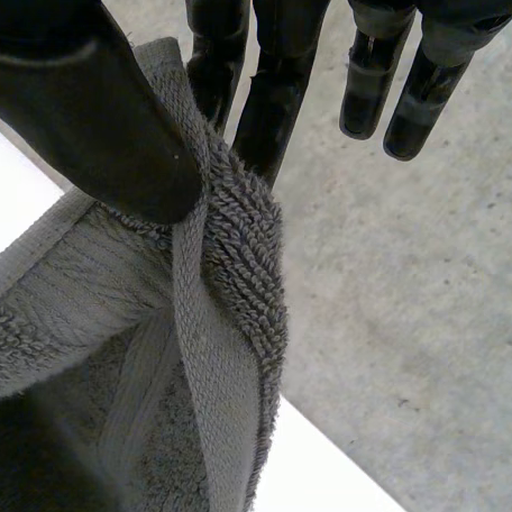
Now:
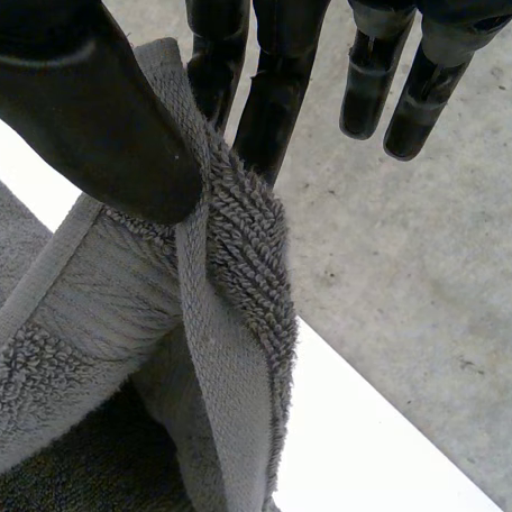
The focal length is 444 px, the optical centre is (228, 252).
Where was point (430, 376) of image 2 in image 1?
[370, 415]
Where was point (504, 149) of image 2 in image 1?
[425, 197]
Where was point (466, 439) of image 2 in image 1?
[407, 476]
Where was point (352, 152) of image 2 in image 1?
[288, 199]
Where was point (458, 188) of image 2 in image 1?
[387, 232]
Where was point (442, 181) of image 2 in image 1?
[372, 226]
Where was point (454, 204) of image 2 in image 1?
[383, 248]
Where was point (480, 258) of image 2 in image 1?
[409, 299]
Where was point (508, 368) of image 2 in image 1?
[440, 404]
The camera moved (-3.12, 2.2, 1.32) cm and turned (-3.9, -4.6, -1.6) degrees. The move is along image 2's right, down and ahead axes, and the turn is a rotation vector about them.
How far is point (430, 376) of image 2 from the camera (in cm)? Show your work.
Match in image 1: (370, 415)
Lens distortion: small
With the camera's turn undone = (370, 415) rotated by (3.9, 4.6, 1.6) degrees = (402, 390)
Disparity in x = 402 - 430 = -28 px
Pixels from centre = 402 - 228 = 174 px
Depth = (focal length × move right - pixels from centre × move ahead) / disparity = (444 × (-3.12) - 174 × 1.32) / (-28) = (-1385.28 - 229.68) / (-28) = -1614.96 / (-28) = 57.7 cm
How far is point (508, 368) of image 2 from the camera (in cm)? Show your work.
Match in image 1: (440, 404)
Lens distortion: small
With the camera's turn undone = (440, 404) rotated by (3.9, 4.6, 1.6) degrees = (476, 383)
Disparity in x = 476 - 508 = -32 px
Pixels from centre = 476 - 228 = 248 px
Depth = (focal length × move right - pixels from centre × move ahead) / disparity = (444 × (-3.12) - 248 × 1.32) / (-32) = (-1385.28 - 327.36) / (-32) = -1712.64 / (-32) = 53.5 cm
